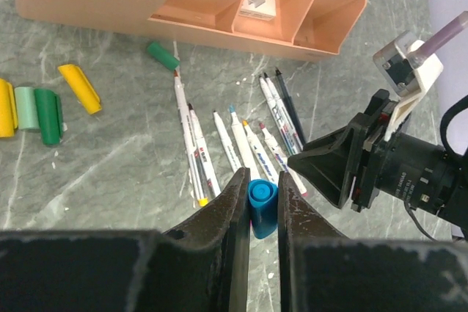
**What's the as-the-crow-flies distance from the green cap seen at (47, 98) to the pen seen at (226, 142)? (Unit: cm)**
15.8

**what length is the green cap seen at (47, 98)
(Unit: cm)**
4.1

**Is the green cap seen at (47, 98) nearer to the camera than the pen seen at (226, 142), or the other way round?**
green cap

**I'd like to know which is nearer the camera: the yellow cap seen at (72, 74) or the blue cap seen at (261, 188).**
blue cap

